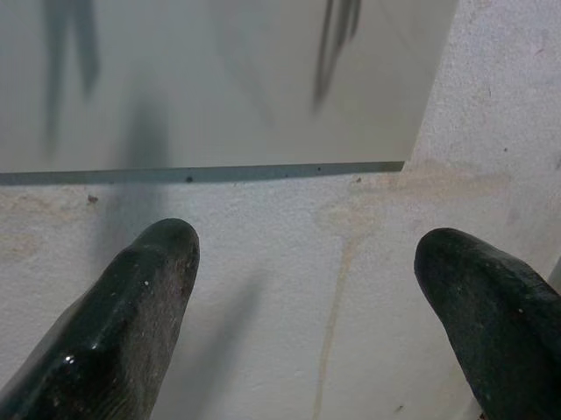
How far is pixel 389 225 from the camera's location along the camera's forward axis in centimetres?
30.0

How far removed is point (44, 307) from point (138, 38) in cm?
18.0

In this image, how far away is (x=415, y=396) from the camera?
495 millimetres

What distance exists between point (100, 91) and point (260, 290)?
0.183 m

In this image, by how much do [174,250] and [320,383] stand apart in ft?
1.198

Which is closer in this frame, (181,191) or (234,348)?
(181,191)

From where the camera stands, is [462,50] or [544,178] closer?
[462,50]

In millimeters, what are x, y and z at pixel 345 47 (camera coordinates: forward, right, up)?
(207, 36, 94)

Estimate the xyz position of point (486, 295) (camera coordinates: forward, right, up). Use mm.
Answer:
(73, 41, -18)

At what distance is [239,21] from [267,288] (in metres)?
0.194

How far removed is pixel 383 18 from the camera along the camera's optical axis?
0.205m

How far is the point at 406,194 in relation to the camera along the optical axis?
0.947ft

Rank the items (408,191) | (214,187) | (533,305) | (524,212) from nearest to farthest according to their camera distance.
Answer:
1. (533,305)
2. (214,187)
3. (408,191)
4. (524,212)

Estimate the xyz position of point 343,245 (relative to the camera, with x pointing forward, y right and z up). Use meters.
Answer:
(0.294, 0.048, -0.030)

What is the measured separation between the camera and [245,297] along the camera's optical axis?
0.942 feet

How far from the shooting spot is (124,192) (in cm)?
20.9

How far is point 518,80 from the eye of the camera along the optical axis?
0.268m

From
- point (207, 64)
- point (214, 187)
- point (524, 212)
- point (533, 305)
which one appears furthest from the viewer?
point (524, 212)

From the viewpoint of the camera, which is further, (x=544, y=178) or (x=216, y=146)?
(x=544, y=178)

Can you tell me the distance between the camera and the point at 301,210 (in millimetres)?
261

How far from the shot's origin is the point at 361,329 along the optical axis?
1.198ft

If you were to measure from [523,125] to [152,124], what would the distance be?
290 millimetres

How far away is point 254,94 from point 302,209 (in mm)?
92
